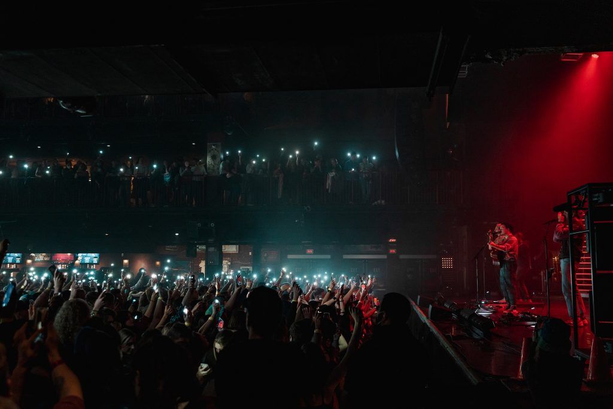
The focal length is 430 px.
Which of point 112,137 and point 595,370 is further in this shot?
point 112,137

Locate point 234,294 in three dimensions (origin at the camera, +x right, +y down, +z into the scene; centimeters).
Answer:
(-98, 123, 590)

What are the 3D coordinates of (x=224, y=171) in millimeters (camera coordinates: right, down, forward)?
(-3541, -1427, 18656)

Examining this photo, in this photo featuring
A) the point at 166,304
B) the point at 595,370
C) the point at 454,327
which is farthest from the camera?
the point at 454,327

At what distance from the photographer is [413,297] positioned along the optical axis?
1695 centimetres

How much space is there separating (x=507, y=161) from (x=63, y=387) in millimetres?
18445

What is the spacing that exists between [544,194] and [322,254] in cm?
959

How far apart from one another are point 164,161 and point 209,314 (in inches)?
590

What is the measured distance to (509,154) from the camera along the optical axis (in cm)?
1789

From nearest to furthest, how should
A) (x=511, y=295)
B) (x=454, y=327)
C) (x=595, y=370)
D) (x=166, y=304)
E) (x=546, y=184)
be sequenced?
(x=595, y=370) < (x=166, y=304) < (x=454, y=327) < (x=511, y=295) < (x=546, y=184)

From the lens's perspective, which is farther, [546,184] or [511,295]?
[546,184]

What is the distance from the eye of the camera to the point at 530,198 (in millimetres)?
17484

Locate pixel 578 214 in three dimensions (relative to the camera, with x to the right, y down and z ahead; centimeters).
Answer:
(590, 21, 934)

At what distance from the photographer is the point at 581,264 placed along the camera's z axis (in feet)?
30.3

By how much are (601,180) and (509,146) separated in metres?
3.56

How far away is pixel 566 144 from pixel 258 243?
1350cm

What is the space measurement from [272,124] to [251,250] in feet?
21.1

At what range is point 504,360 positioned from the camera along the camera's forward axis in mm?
6246

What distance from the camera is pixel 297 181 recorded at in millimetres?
18359

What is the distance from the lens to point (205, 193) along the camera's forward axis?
61.6ft

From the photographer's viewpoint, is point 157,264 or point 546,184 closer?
point 546,184

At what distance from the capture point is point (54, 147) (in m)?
22.3

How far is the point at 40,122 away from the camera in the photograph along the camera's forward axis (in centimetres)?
2033
